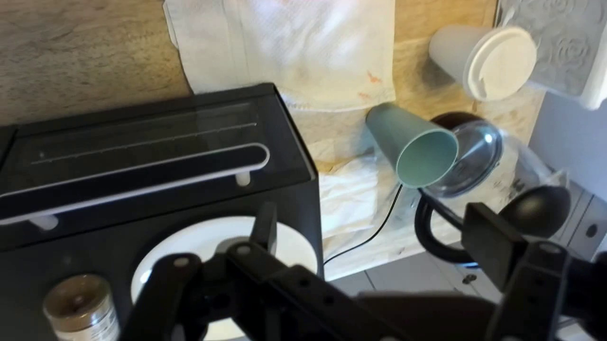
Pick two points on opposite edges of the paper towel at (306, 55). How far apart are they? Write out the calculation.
True span ≈ 27.5 cm
Opposite edges: (180, 55), (392, 55)
Span in pixels = 392 - 180 = 212 px
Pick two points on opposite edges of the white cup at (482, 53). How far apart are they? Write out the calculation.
True span ≈ 8.5 cm
Opposite edges: (481, 100), (483, 27)
Span in pixels = sqrt((483 - 481)^2 + (100 - 27)^2) = 73 px
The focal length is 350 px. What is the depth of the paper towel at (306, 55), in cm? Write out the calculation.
Distance from the camera = focal length * true span / span in pixels = 350 * 27.5 / 212 = 45.4 cm
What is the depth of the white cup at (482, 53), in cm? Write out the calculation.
Distance from the camera = focal length * true span / span in pixels = 350 * 8.5 / 73 = 40.8 cm
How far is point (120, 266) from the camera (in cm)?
30.0
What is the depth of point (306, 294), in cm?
8.7
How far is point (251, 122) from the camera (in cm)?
37.2
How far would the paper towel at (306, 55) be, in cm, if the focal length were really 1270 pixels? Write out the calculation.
Distance from the camera = focal length * true span / span in pixels = 1270 * 27.5 / 212 = 164.7 cm
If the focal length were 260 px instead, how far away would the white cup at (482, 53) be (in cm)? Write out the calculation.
Distance from the camera = focal length * true span / span in pixels = 260 * 8.5 / 73 = 30.3 cm
